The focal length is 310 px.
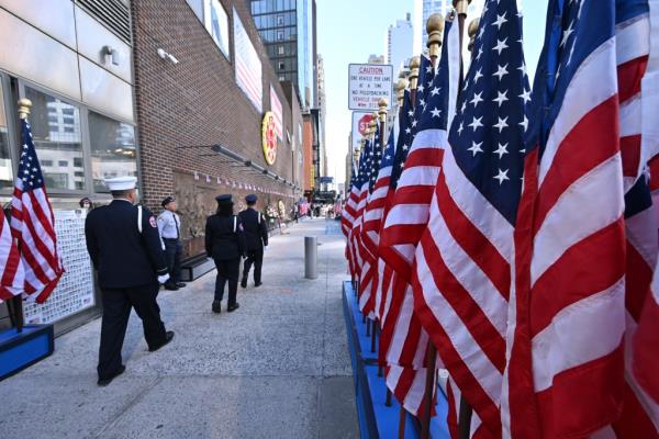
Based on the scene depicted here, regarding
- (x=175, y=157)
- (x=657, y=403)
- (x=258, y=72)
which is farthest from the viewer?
(x=258, y=72)

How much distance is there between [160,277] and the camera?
3.35 m

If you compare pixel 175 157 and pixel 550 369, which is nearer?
pixel 550 369

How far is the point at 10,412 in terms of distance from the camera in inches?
103

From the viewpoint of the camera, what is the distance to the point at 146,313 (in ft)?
11.2

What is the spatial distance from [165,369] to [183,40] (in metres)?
7.99

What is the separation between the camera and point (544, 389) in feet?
3.00

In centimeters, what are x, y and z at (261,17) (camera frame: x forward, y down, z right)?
(5725, -3688, -1229)

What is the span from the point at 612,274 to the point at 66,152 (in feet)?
20.6

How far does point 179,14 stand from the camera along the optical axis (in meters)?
7.78

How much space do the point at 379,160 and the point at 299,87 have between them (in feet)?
186

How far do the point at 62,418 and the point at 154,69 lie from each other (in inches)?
259

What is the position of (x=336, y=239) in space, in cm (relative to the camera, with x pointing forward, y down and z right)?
(1440, 93, 33)

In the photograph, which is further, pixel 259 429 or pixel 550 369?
pixel 259 429

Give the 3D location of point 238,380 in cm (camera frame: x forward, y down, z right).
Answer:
(304, 156, -88)

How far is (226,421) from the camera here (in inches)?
97.4

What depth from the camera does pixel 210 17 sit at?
9.92 m

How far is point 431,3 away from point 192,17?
1116 cm

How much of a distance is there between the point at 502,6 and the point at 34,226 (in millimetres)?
4592

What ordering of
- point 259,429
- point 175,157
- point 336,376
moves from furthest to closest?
point 175,157 → point 336,376 → point 259,429

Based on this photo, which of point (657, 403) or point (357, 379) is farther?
point (357, 379)

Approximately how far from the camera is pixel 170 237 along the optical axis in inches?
235

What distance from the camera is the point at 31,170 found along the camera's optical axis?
346cm
